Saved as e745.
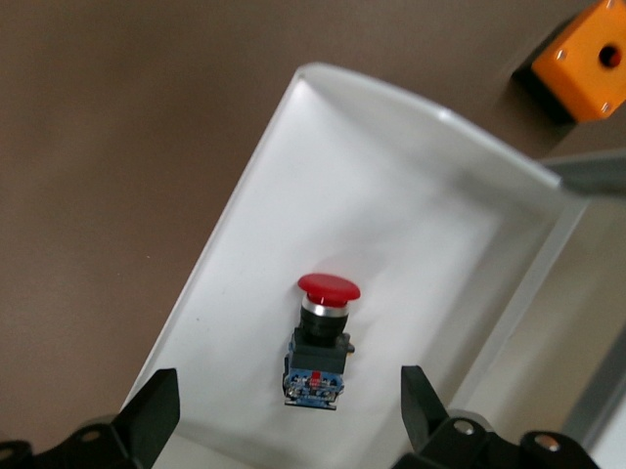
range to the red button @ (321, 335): 23 centimetres
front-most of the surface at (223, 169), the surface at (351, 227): the surface at (351, 227)
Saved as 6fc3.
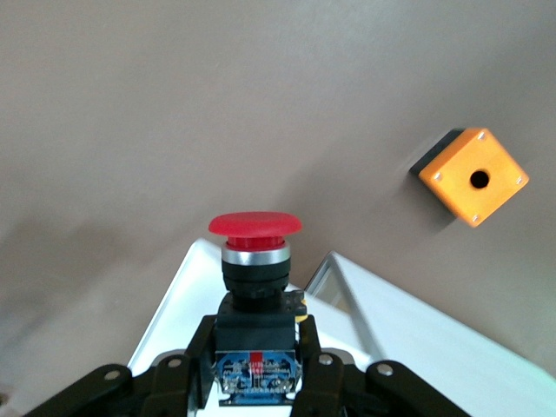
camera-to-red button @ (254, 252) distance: 13 centimetres
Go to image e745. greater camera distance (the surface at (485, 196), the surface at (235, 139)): the surface at (235, 139)
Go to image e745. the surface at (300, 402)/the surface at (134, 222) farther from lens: the surface at (134, 222)
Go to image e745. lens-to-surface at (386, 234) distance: 25 centimetres
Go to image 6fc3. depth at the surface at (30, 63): 38 centimetres
